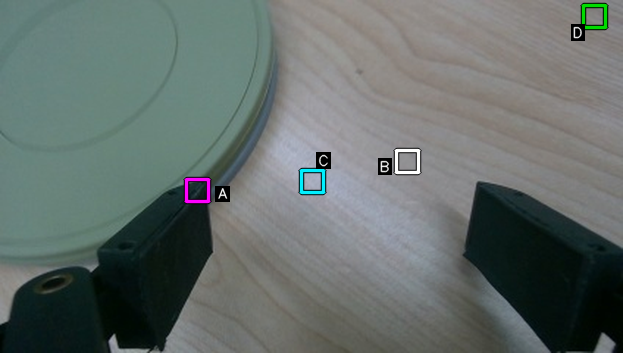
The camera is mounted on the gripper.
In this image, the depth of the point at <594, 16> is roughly 13.1 cm.
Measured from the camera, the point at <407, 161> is 11.9 cm away.
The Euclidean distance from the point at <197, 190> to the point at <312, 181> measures 4.7 cm.
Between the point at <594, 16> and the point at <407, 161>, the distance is 10.1 cm.
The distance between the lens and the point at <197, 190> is 8.4 cm.
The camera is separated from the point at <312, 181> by 12.0 cm.
